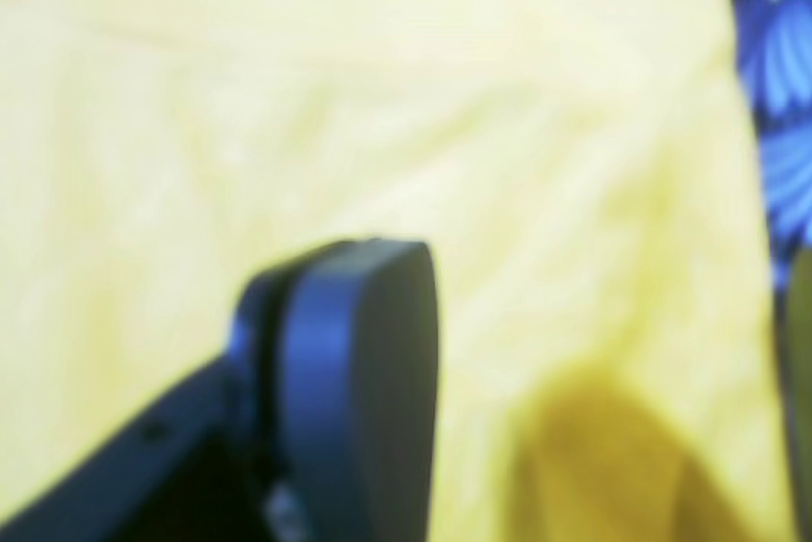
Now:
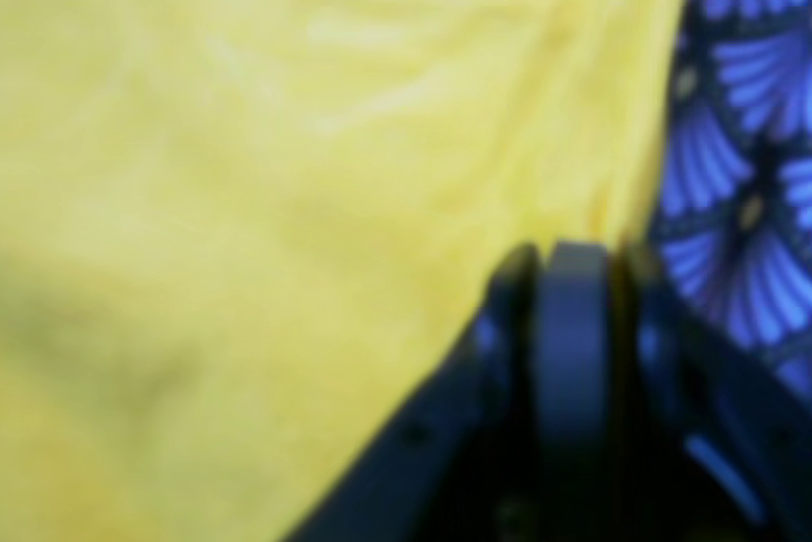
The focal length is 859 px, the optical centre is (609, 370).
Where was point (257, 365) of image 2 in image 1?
hidden
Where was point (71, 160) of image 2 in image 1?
[102, 302]
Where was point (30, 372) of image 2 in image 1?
hidden
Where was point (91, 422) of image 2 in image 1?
out of view
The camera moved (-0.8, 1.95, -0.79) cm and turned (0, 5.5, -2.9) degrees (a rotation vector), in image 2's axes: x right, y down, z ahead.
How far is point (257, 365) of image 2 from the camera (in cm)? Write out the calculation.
In image 1: hidden, so can't triangulate
Depth by eye: about 13.8 cm
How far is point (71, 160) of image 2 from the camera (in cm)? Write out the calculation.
In image 1: (102, 302)
Lens distortion: small
Without the rotation = (102, 302) rotated by (0, -5.5, 2.9) degrees = (-12, 268)
Parallax in y = 268 - 160 = 108 px
Pixels from centre = 268 - 370 = -102 px
Depth = (focal length * move down - pixels from centre * move ahead) / parallax = (859 * 1.95 - (-102) * (-0.79)) / 108 = (1675.05 - 80.58) / 108 = 1594.47 / 108 = 14.8 cm
